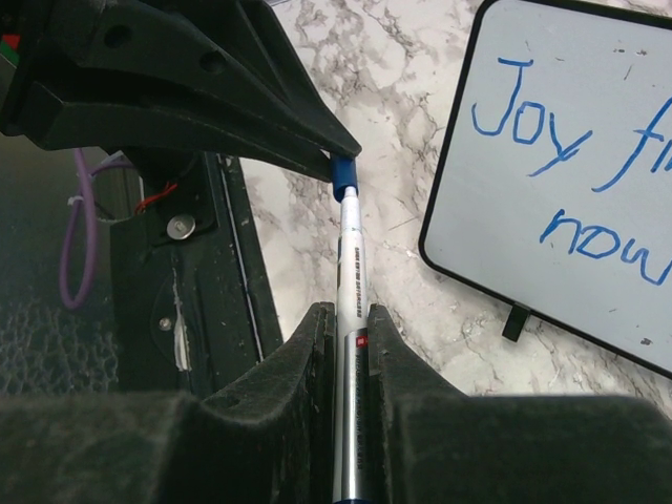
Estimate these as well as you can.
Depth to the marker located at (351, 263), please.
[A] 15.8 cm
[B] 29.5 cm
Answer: A
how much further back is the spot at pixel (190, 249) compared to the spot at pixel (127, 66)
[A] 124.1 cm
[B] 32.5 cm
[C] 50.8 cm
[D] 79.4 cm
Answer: B
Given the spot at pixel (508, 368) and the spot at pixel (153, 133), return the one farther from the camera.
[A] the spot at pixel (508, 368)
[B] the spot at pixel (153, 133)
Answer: A
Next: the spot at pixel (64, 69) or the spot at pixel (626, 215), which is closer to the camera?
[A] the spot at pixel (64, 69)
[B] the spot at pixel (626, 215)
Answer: A
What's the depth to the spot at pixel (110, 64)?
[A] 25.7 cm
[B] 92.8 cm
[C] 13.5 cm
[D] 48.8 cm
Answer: C
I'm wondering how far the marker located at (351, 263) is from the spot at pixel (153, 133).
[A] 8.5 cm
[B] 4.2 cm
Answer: A
